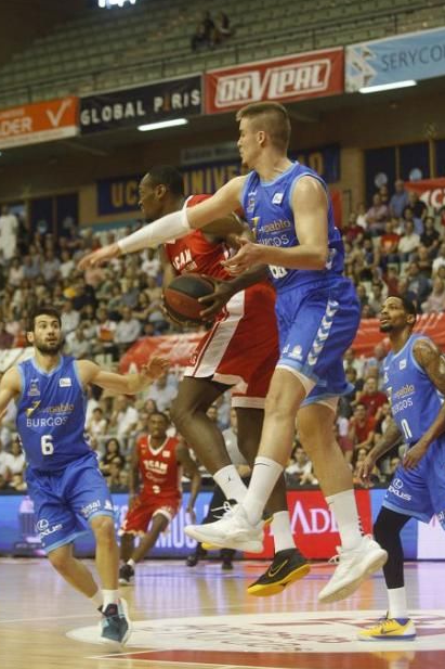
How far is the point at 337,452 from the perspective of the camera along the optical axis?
6417 millimetres

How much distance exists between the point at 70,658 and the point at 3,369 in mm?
16187

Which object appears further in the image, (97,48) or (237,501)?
(97,48)

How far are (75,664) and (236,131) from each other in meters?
22.4

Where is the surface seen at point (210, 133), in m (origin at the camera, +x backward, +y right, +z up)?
(-28.53, -0.27, 4.61)

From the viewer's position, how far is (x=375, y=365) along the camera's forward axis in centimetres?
1686

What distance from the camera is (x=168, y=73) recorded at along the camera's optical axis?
1019 inches

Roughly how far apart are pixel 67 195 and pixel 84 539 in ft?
50.0

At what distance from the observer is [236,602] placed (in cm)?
1043

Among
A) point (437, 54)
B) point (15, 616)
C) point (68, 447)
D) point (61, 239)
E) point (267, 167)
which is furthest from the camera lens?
point (61, 239)

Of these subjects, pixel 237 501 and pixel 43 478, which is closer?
pixel 237 501

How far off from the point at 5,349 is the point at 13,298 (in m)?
2.69

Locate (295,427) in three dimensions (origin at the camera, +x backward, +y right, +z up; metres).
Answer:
(-6.40, 0.37, -0.48)

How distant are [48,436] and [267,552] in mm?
8521

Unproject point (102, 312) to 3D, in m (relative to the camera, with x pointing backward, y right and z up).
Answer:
(-22.97, -2.22, 0.40)

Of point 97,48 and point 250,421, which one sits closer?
point 250,421

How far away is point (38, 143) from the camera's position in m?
27.7

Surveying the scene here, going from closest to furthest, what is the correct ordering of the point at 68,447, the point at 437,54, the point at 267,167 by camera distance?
the point at 267,167 → the point at 68,447 → the point at 437,54

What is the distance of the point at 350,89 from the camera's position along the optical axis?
73.9 ft

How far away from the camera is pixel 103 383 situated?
316 inches

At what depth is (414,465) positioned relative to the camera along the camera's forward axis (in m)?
7.84

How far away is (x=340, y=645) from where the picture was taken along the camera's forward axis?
7.00 metres

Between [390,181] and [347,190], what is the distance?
3.14ft
